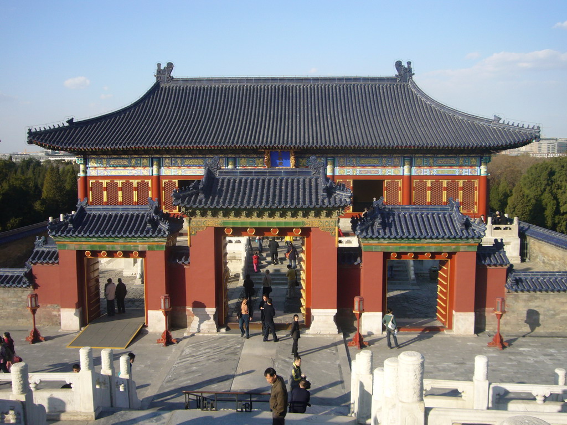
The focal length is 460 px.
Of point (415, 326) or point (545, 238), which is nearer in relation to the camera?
point (415, 326)

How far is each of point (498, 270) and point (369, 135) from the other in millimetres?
12680

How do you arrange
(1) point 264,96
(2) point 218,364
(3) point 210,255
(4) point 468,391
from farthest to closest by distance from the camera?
1. (1) point 264,96
2. (3) point 210,255
3. (2) point 218,364
4. (4) point 468,391

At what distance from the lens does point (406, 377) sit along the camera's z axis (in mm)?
6203

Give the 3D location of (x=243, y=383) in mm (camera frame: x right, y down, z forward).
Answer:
(-964, 4115, 11164)

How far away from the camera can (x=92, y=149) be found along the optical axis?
977 inches

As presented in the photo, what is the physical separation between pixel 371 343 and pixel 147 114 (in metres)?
20.1

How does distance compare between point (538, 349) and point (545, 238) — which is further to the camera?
point (545, 238)

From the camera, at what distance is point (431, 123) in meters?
26.4

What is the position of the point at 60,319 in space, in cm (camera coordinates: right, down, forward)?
(-726, 347, 1516)

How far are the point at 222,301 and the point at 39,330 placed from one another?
5984mm

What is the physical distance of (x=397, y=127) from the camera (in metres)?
26.2

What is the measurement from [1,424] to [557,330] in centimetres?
1526

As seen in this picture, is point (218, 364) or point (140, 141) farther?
point (140, 141)

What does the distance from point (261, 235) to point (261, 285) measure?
6607mm

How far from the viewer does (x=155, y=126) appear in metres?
26.6

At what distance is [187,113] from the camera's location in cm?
2780

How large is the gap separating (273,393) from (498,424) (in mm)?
3487

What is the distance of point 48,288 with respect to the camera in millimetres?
15234

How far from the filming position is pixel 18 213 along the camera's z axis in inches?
1296

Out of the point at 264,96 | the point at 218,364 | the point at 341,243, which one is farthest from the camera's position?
the point at 264,96

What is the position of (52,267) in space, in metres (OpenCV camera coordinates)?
(-7.50, 1.79, 15.09)

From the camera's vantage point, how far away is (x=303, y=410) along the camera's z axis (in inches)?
357
